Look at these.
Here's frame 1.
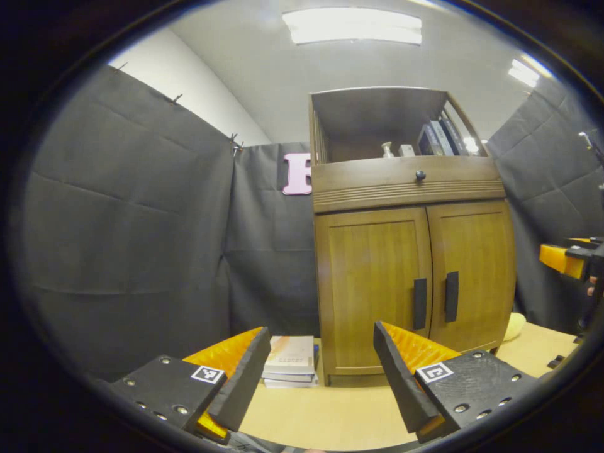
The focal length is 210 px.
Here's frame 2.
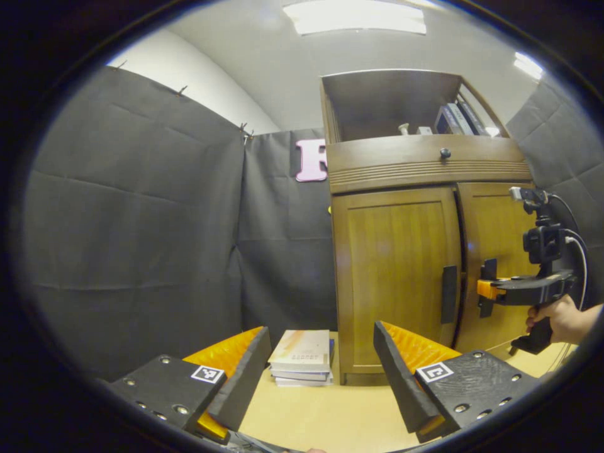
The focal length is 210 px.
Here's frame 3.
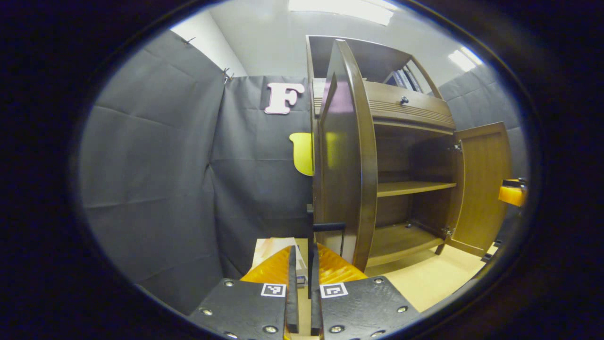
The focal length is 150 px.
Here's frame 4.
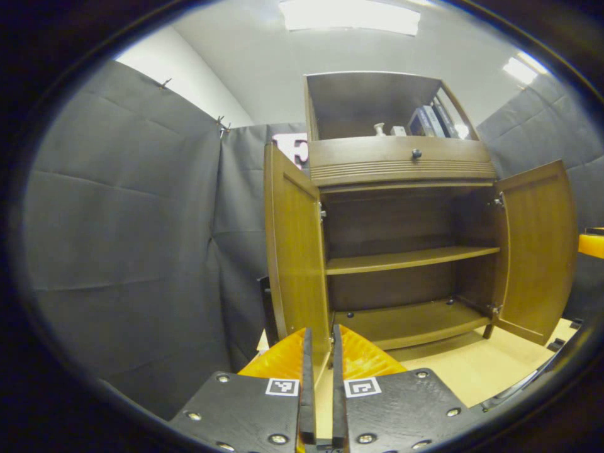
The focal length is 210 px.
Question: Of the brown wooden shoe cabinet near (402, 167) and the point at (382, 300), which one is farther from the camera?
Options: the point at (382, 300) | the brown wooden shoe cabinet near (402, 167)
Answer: the point at (382, 300)

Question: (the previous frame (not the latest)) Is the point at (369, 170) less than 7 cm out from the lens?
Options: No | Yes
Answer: No

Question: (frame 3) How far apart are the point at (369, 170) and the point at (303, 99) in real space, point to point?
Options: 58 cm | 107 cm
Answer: 107 cm

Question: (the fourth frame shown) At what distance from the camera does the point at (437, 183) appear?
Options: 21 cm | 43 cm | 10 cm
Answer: 43 cm

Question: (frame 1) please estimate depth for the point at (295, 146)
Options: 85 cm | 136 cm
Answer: 136 cm

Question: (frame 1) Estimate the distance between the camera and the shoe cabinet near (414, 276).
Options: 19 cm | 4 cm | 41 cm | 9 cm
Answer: 41 cm

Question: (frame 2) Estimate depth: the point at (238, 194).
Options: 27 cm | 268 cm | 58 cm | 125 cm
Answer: 125 cm

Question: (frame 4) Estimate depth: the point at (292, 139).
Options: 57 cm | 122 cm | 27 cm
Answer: 122 cm

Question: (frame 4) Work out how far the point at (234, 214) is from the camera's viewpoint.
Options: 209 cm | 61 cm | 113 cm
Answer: 113 cm

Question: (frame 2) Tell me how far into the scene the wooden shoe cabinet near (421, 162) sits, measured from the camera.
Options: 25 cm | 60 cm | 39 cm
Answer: 39 cm

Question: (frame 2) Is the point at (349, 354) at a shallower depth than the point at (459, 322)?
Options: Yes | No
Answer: No

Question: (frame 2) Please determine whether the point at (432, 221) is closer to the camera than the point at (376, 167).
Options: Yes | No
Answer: Yes

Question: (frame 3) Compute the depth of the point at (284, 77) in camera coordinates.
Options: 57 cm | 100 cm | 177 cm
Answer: 100 cm

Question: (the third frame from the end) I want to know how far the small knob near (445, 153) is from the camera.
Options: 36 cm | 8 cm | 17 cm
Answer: 36 cm

